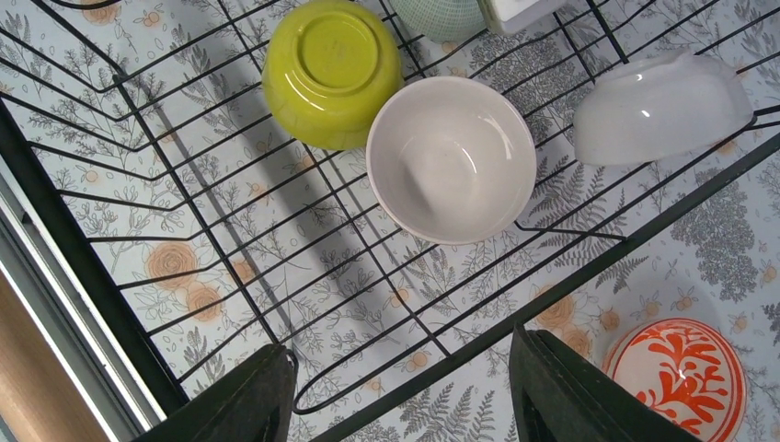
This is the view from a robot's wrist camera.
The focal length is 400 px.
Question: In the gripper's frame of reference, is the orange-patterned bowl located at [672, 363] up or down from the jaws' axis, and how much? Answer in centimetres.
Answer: It's 18.8 cm down.

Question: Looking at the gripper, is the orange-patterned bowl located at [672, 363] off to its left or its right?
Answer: Right!

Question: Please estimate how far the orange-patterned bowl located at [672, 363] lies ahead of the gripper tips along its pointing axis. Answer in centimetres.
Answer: 19.6 cm or so.

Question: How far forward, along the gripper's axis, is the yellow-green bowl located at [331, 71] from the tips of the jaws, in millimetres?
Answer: Around 219 mm to go.

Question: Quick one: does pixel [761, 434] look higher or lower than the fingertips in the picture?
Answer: In the picture, pixel [761, 434] appears lower than the fingertips.

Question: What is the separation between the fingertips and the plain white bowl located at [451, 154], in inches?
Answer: 9.6 in away.

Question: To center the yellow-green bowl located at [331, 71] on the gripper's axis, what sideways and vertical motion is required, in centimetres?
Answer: Move 5.0 cm left and 5.0 cm up.

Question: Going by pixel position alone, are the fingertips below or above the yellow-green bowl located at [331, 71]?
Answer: In the photo, the fingertips are below the yellow-green bowl located at [331, 71].

